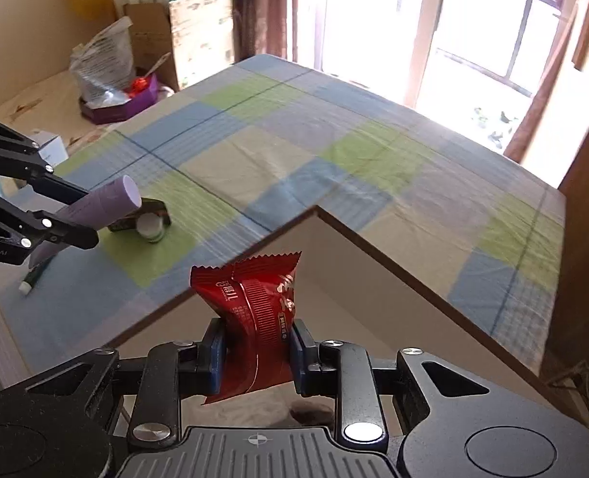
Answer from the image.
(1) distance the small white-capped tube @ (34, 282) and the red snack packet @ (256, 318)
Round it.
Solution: 41 cm
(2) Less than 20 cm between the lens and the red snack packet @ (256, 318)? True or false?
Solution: true
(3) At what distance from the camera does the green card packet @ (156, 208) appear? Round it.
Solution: 41 cm
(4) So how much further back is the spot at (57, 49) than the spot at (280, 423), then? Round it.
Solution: 104 cm
